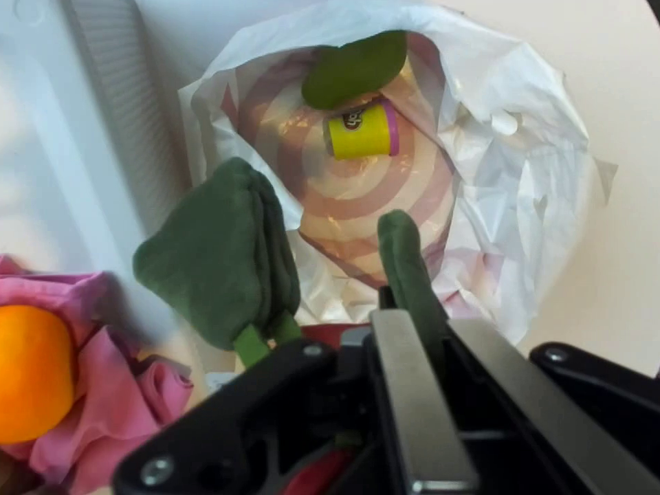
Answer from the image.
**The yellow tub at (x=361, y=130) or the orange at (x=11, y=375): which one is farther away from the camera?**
the yellow tub

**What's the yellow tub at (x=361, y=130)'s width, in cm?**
4.0 cm

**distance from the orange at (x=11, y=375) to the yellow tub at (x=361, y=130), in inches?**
11.9 in

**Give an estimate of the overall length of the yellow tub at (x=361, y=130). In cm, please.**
6.2 cm

